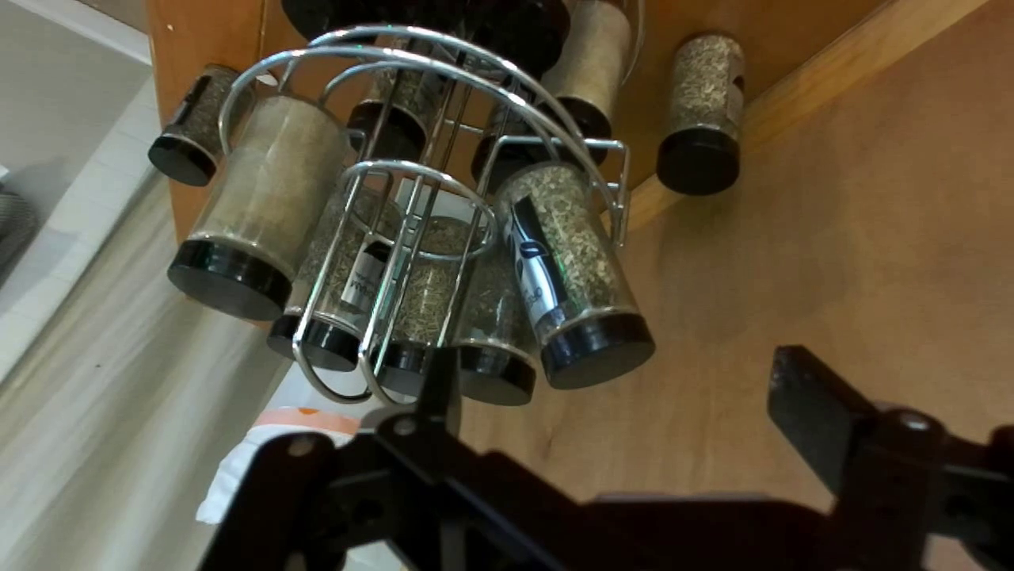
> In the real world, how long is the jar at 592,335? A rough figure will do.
That's around 0.09m.
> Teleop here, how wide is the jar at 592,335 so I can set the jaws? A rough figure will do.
The jar at 592,335: about 0.04m.
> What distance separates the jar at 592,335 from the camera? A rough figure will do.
I'd estimate 0.21m.
